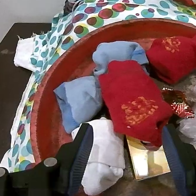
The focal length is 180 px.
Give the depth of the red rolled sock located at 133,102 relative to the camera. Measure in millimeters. 167 mm
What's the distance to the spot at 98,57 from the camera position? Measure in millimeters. 235 mm
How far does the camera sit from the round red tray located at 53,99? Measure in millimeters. 247 mm
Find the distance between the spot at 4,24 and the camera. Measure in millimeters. 661 mm
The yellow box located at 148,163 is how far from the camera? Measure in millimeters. 180 mm
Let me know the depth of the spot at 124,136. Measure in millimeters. 201 mm
